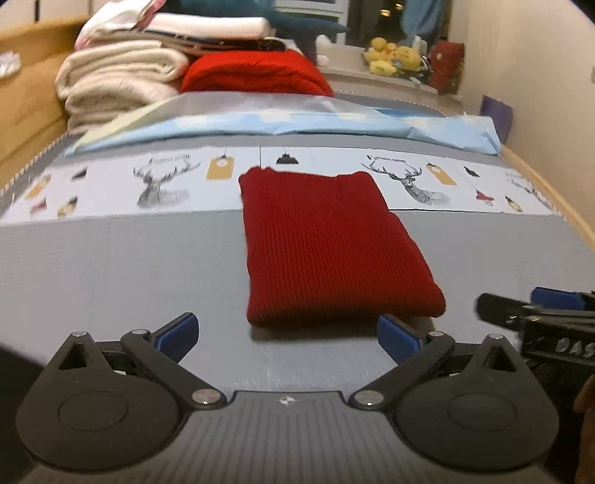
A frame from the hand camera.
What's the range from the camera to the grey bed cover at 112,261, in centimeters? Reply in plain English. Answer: From the viewpoint of this photo, the grey bed cover at 112,261 is 40.3 centimetres away.
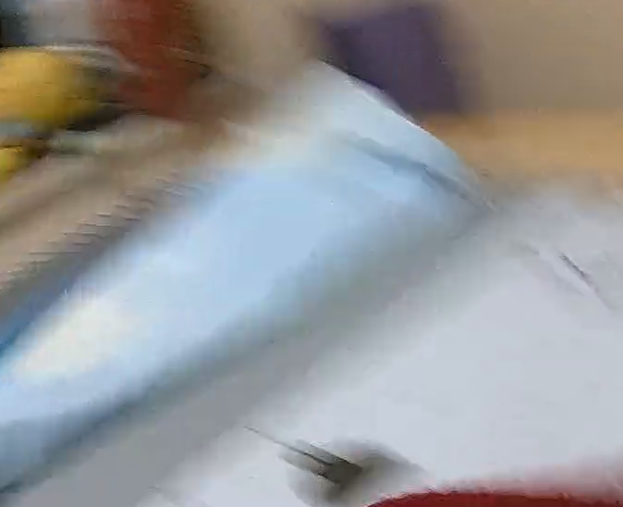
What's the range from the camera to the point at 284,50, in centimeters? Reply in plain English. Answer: From the viewpoint of this photo, the point at 284,50 is 129.3 centimetres away.
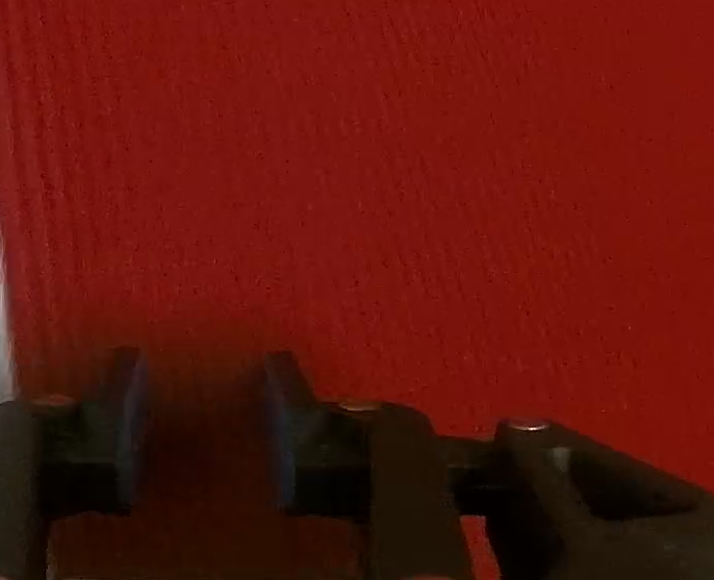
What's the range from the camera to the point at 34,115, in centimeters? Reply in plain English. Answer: From the viewpoint of this photo, the point at 34,115 is 14.4 centimetres away.
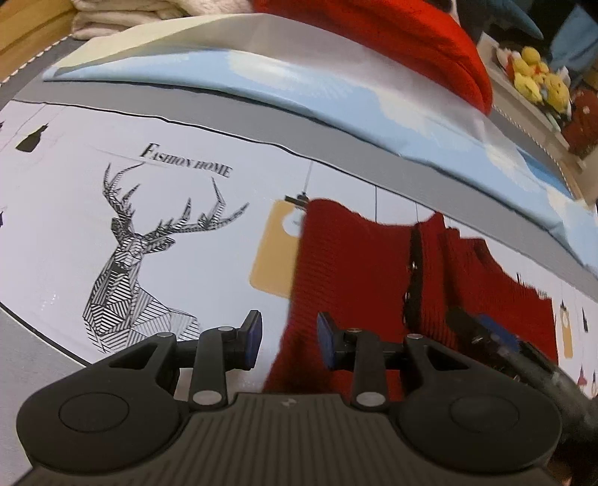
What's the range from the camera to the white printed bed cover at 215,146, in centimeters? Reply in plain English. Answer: From the viewpoint of this photo, the white printed bed cover at 215,146 is 32.9 centimetres away.
